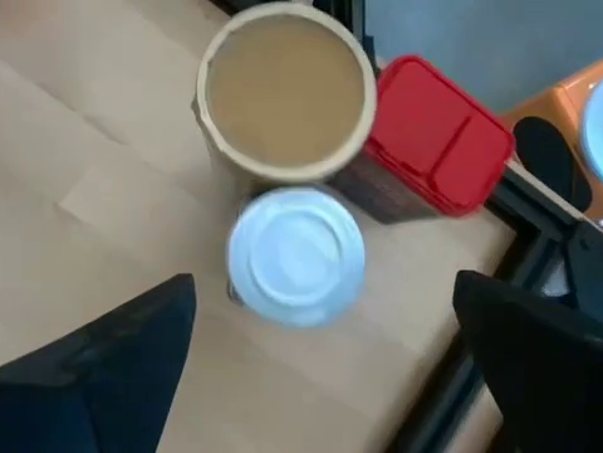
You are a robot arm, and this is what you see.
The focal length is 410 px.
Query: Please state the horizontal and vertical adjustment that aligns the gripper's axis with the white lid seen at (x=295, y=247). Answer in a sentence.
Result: The offset is 0.006 m left and 0.005 m up.
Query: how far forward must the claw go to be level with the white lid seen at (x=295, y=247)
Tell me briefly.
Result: About 0.022 m, forward only.
